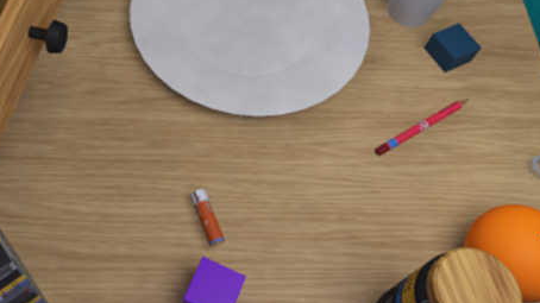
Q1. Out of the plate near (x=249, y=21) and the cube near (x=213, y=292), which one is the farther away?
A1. Probably the plate.

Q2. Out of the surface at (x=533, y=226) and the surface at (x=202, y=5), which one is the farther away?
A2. Probably the surface at (x=202, y=5).

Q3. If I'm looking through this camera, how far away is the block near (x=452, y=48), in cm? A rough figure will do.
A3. Approximately 64 cm.

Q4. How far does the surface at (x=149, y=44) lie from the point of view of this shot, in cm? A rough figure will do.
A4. The camera is 60 cm from the surface at (x=149, y=44).

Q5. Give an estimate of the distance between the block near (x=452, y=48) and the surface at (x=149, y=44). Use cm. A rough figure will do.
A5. It's about 31 cm.

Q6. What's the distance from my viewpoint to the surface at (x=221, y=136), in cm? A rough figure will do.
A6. The camera is 58 cm from the surface at (x=221, y=136).

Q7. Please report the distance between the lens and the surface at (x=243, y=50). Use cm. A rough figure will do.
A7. 63 cm.

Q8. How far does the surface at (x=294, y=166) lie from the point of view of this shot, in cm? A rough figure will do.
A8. The surface at (x=294, y=166) sits about 58 cm away.

